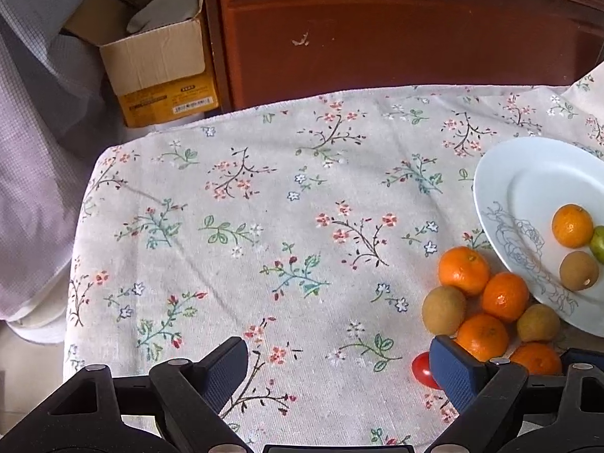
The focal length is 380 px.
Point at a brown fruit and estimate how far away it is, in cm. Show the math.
Location: (444, 305)
Opposite edges: (422, 310), (465, 310)
Size in pixels = 465 - 422 = 43 px
True size ≈ 2.5 cm
Distance from the camera = focal length · true size / size in pixels = 380 · 2.5 / 43 = 22.1 cm
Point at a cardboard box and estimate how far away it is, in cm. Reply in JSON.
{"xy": [159, 71], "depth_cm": 37.3}
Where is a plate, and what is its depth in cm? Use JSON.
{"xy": [526, 178], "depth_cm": 29.3}
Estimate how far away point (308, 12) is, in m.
0.263
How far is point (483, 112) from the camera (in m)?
0.347
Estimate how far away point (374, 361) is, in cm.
20.7
